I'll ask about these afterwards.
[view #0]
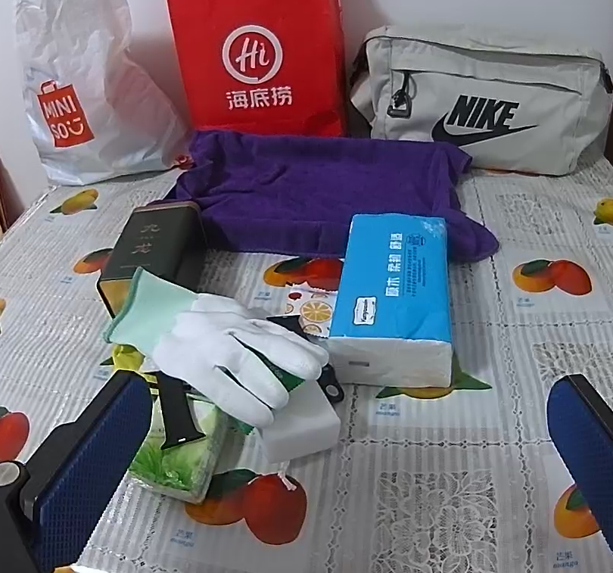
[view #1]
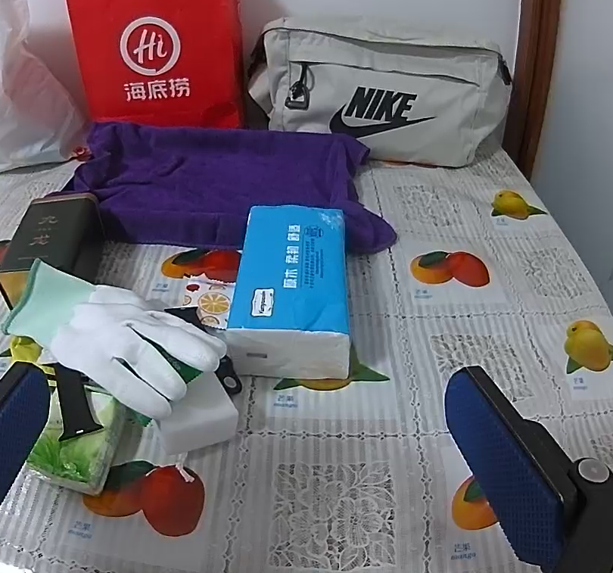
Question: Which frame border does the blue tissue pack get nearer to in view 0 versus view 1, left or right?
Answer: Right.

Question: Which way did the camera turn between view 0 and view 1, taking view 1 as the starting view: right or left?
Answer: Left.

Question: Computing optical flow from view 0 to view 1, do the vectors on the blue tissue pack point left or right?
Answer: Left.

